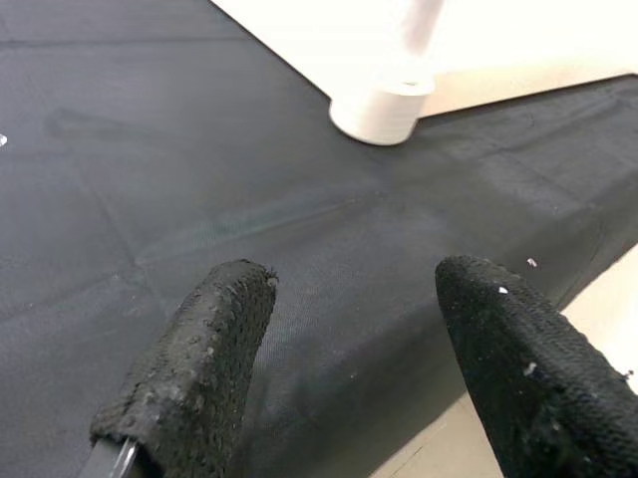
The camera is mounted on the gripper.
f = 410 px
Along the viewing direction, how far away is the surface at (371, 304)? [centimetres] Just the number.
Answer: 17.5
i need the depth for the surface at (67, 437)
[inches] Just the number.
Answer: 4.5
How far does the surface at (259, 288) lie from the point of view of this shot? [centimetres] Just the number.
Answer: 9.2
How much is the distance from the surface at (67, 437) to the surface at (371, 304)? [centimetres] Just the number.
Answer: 11.4
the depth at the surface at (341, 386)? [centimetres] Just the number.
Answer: 14.9
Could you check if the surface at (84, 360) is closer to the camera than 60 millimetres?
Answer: Nope.
